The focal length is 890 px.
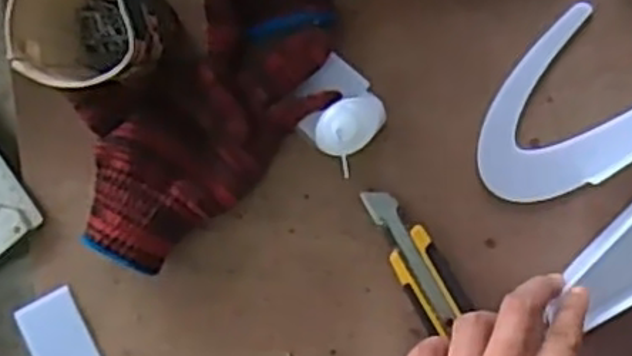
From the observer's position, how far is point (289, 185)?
565mm

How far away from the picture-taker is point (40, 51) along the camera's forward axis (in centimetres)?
50.6

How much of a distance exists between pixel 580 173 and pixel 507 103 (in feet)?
0.20

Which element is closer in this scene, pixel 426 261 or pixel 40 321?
pixel 426 261

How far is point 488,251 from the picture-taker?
544mm

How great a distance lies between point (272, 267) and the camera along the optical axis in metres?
0.57

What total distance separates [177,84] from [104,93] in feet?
0.14

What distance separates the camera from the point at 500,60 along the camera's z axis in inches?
21.33

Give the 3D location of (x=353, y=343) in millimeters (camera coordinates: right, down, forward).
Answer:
(24, 102, 559)

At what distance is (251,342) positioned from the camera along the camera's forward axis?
1.879ft

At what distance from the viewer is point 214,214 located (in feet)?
1.84

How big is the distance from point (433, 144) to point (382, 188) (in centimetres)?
4.2

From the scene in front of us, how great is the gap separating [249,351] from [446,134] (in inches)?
7.17

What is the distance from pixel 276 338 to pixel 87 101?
18.6cm

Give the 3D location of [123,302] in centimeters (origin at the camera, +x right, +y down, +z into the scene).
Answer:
(-11.9, 7.7, 58.7)

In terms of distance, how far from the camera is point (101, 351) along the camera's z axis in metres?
0.59

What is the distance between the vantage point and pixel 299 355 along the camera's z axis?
1.859 feet

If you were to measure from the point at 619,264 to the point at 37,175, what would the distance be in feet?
1.19

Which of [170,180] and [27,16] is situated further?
[170,180]

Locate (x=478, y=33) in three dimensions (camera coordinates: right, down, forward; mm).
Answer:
(101, -90, 541)

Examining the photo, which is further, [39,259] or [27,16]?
[39,259]
